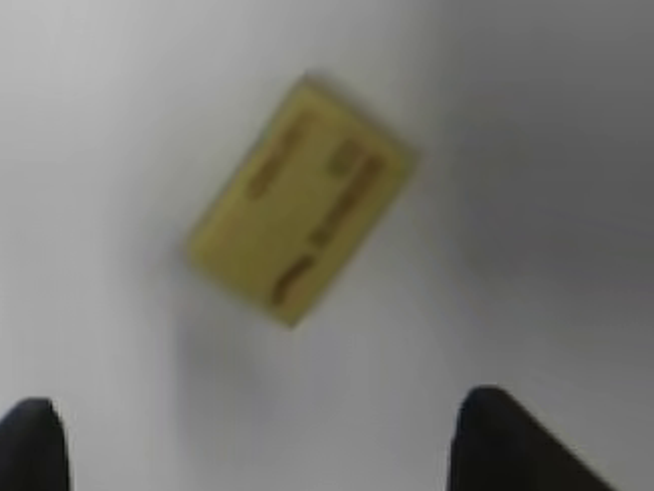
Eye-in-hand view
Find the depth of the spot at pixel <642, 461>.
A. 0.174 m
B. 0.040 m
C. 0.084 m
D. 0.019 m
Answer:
A.
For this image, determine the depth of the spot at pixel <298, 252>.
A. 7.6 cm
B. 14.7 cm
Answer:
B.
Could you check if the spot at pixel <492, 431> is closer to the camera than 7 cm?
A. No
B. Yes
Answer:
A.
